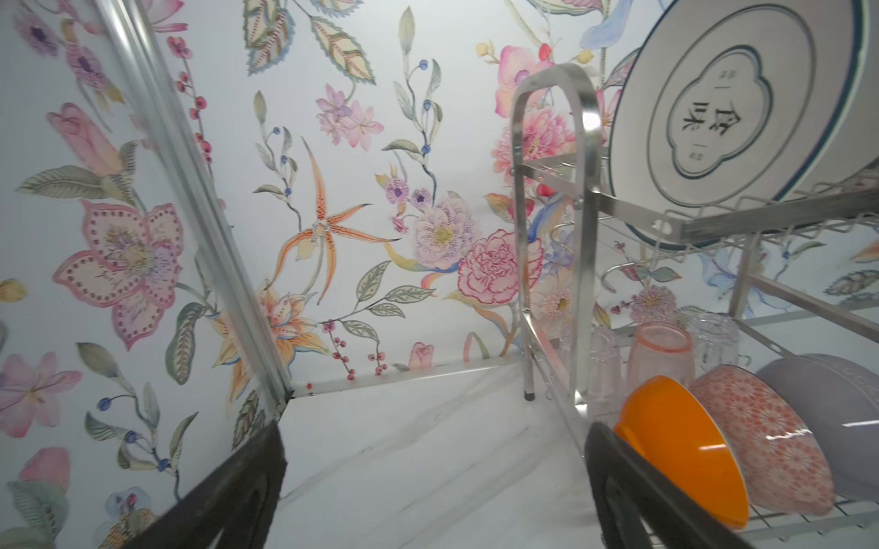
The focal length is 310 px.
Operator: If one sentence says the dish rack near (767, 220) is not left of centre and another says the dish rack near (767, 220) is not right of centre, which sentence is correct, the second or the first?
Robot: the first
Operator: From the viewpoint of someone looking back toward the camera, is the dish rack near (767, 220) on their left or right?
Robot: left
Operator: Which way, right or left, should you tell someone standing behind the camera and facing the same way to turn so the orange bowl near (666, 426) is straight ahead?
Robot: right
